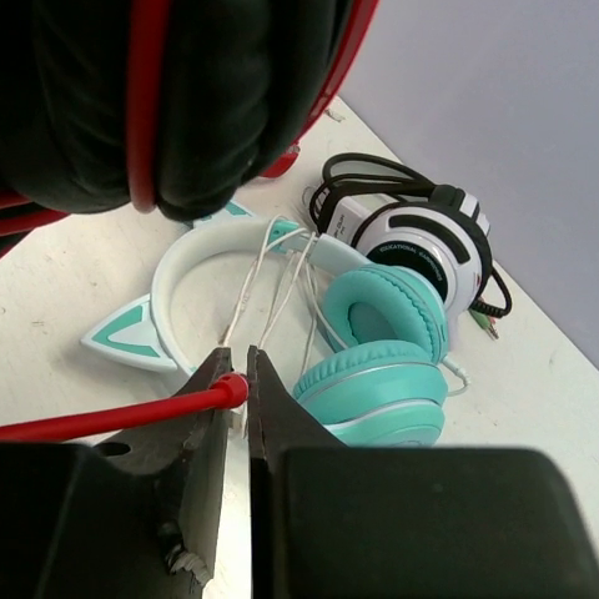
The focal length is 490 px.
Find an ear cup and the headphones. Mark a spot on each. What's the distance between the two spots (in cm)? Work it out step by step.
Ear cup: at (373, 302), depth ≈ 32.0 cm
Headphones: at (437, 236), depth ≈ 34.7 cm
Difference across the image ≈ 7.0 cm
Depth difference = 34.7 - 32.0 = 2.7 cm
Distance = √(difference across the image² + depth difference²) = √(7.0² + 2.7²) = 7.5 cm
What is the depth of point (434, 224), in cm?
34.9
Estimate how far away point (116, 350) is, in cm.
25.4
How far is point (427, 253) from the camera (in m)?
0.344
